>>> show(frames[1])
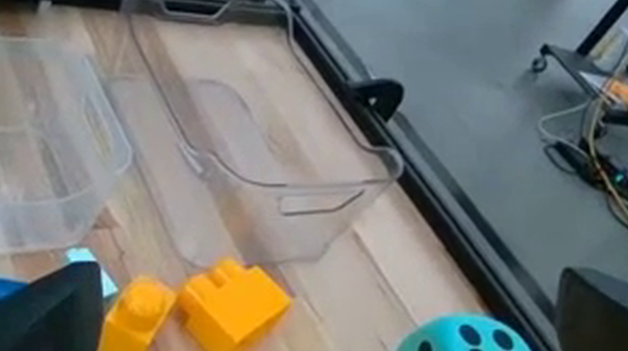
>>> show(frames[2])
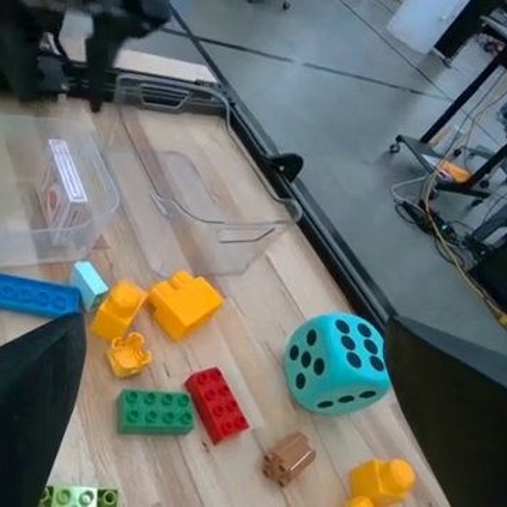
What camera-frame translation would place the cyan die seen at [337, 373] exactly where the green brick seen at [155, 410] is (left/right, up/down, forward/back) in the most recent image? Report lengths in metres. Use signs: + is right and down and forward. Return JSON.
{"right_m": -0.171, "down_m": 0.019, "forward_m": -0.049}
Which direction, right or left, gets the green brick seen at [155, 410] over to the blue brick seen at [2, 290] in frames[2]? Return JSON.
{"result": "left"}
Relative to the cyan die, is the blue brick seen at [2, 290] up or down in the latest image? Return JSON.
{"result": "up"}
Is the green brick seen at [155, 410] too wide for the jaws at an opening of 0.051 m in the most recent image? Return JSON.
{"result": false}
